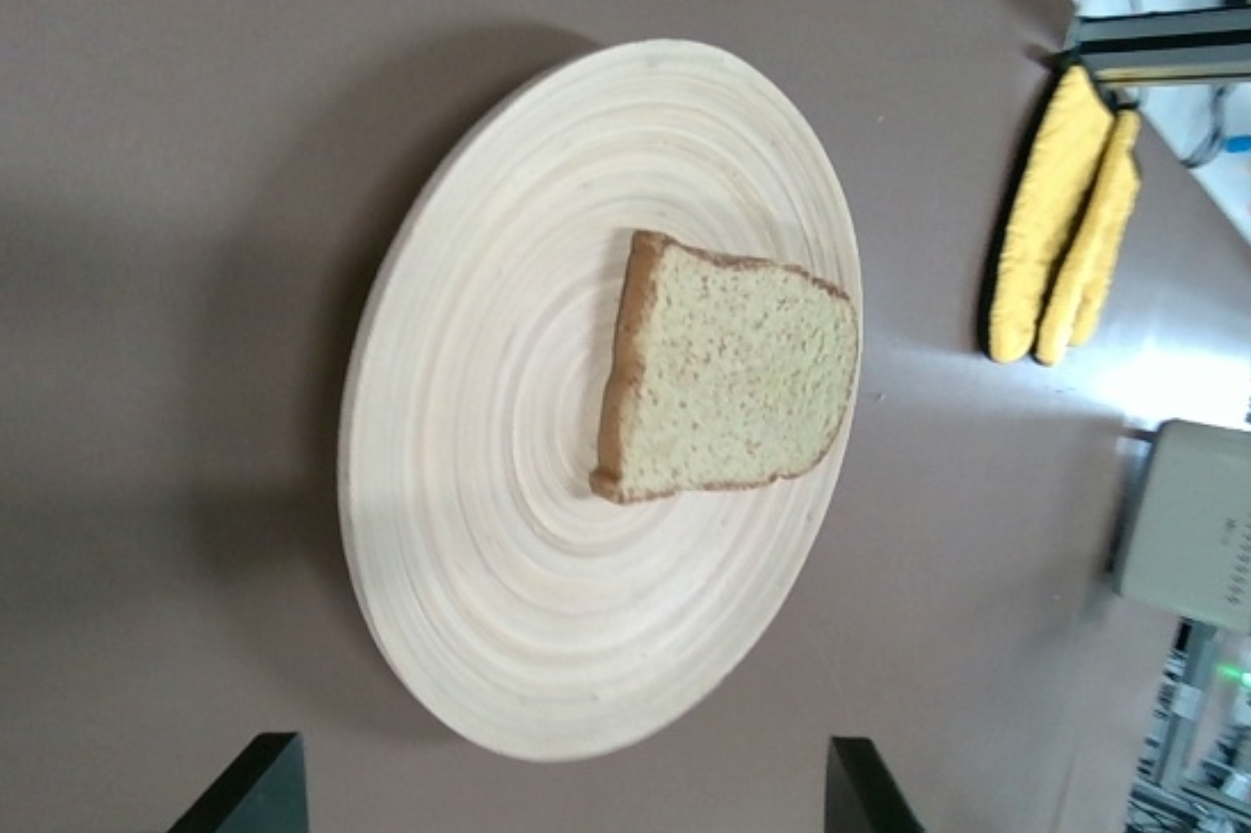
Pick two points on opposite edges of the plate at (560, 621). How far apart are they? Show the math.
True size ≈ 28.5 cm
Edge pixels: (561, 757), (633, 44)
Size in the image = √((633 − 561)² + (757 − 44)²) = 717 px
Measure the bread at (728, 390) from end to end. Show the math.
True size ≈ 10.8 cm
Edge pixels: (711, 489), (751, 260)
Size in the image = √((751 − 711)² + (489 − 260)²) = 232 px
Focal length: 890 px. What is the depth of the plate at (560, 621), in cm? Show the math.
Distance from the camera = focal length × true size ÷ size in the image = 890 × 28.5 ÷ 717 = 35.4 cm
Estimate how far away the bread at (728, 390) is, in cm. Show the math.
Distance from the camera = focal length × true size ÷ size in the image = 890 × 10.8 ÷ 232 = 41.4 cm
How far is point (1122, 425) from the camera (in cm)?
106.4
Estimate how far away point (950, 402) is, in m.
0.69
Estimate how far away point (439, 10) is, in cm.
30.6
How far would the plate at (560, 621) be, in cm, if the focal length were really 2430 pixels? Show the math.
Distance from the camera = focal length × true size ÷ size in the image = 2430 × 28.5 ÷ 717 = 96.6 cm
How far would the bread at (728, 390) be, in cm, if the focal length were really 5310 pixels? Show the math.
Distance from the camera = focal length × true size ÷ size in the image = 5310 × 10.8 ÷ 232 = 247.2 cm
